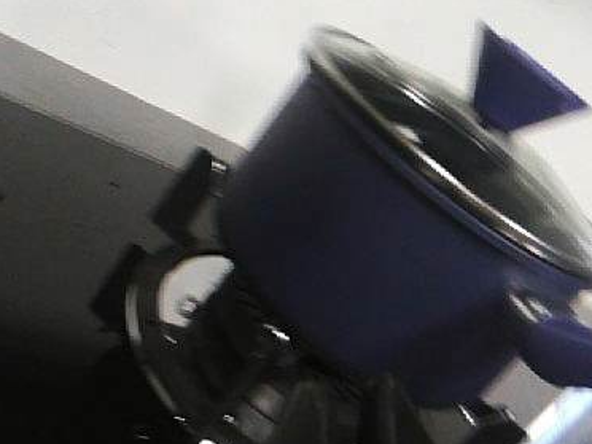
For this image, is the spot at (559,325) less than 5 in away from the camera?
no
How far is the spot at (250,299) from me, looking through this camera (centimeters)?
That's 33.0 cm.
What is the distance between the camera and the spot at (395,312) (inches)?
I'd say 10.9 in.
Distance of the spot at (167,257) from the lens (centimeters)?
Maybe 41.7 cm.
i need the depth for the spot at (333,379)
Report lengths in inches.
It's about 12.7 in away.
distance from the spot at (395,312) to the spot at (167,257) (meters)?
I get 0.174 m.
